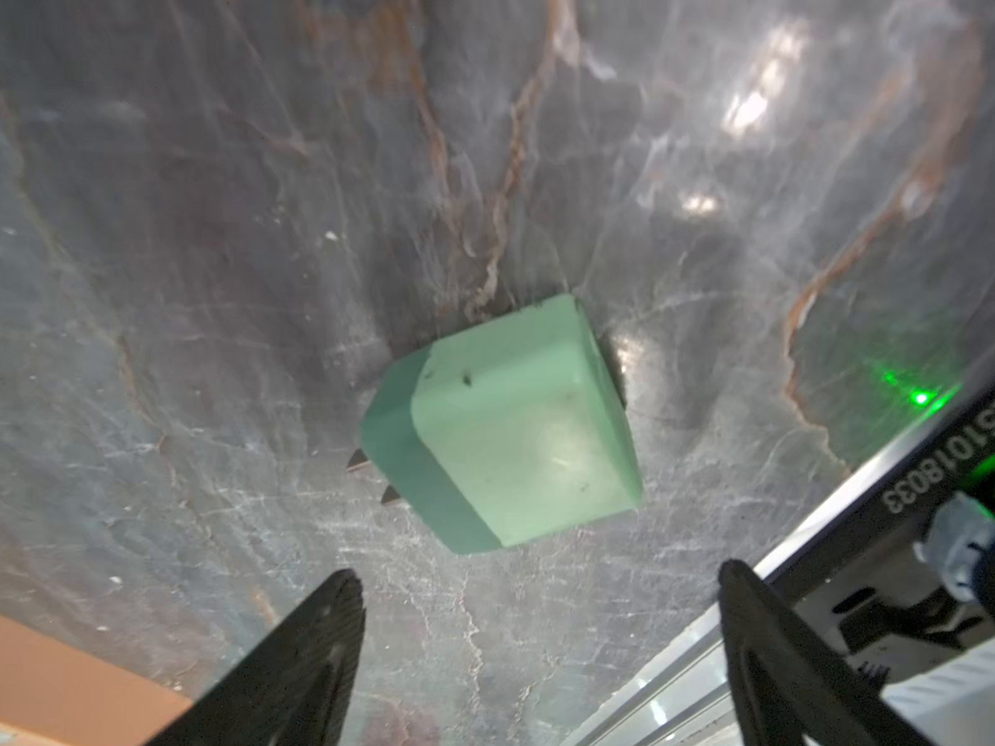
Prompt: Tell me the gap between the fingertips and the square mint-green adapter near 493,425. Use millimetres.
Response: around 45 mm

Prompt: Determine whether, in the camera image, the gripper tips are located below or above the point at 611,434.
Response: below

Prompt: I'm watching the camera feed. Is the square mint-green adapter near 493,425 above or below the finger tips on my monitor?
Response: above

